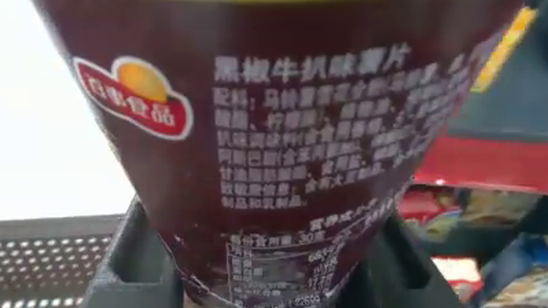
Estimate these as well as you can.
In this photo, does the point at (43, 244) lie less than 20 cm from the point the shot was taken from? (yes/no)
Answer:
no
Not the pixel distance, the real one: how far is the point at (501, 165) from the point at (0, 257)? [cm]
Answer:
Roughly 41.3 cm.
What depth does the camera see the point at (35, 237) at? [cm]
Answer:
Around 33.8 cm.
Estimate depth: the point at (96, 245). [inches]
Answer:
13.8 in.
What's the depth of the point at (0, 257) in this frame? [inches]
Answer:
That's 13.4 in.
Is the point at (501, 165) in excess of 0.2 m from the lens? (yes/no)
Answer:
yes
